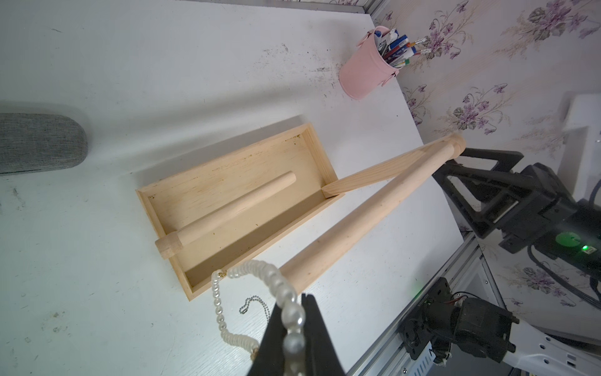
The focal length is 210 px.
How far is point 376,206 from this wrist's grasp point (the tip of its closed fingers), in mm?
94

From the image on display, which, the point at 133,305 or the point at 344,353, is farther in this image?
the point at 344,353

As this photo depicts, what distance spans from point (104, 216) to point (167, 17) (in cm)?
32.6

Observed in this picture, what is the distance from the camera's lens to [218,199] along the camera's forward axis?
0.342m

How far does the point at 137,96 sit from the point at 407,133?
63.0 centimetres

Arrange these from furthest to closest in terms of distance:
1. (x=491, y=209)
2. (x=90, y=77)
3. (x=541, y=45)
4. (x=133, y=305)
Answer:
(x=541, y=45), (x=90, y=77), (x=133, y=305), (x=491, y=209)

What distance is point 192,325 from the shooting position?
11.63 inches

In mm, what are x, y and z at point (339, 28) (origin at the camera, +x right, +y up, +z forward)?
(116, 395, 568)

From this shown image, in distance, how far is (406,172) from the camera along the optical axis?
185mm

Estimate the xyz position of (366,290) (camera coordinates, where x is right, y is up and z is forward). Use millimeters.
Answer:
(145, -204, 437)

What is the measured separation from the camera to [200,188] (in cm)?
33.3

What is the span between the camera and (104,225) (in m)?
0.274

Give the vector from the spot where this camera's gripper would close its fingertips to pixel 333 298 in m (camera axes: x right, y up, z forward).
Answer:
(0.069, -0.150, 0.305)

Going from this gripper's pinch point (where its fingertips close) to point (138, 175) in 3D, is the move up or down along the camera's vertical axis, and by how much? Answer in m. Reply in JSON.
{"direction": "up", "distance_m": 0.064}

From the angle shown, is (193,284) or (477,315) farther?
(477,315)

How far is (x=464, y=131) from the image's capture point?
0.601 meters

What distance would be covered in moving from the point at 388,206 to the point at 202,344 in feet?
1.021

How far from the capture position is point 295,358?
0.065 meters

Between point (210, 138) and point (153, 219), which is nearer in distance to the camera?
point (153, 219)

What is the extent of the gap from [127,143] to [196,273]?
0.203 metres

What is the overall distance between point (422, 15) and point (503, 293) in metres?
0.813

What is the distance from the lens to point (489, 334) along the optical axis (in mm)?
365

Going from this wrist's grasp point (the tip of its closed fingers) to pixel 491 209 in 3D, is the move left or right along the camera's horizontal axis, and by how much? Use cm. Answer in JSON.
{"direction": "right", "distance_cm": 19.5}

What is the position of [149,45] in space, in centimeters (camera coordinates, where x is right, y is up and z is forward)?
(-24.1, 21.4, 34.4)

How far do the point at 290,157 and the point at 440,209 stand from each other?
482 millimetres

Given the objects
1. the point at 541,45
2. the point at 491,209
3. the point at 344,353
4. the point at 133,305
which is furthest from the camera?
the point at 541,45

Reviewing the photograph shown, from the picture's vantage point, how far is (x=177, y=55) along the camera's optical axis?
362 mm
